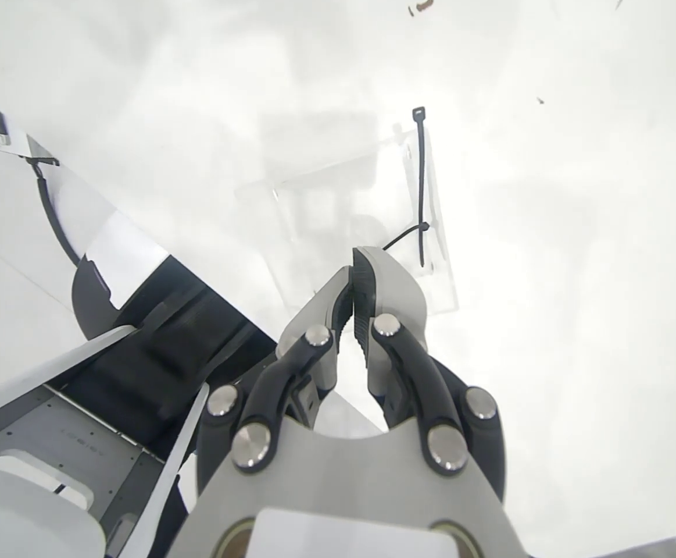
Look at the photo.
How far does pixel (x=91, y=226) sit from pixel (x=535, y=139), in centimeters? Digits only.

125.8

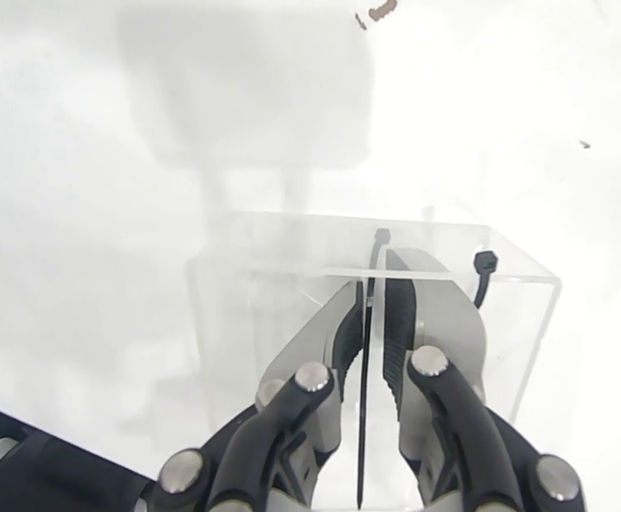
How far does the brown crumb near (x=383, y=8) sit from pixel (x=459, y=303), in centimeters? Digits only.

8.5

